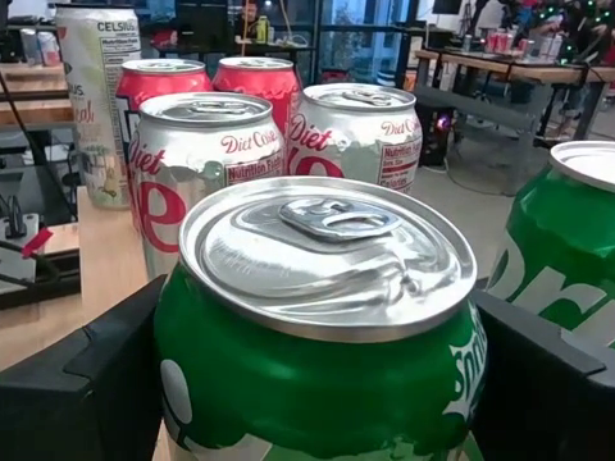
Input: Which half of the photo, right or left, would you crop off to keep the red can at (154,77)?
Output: right
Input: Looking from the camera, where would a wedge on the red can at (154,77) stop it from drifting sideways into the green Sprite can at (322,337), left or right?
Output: right
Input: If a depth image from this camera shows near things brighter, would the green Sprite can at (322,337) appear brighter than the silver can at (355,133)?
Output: yes
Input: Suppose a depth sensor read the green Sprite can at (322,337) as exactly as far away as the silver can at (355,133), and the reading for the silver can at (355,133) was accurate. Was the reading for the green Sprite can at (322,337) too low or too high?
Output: too high
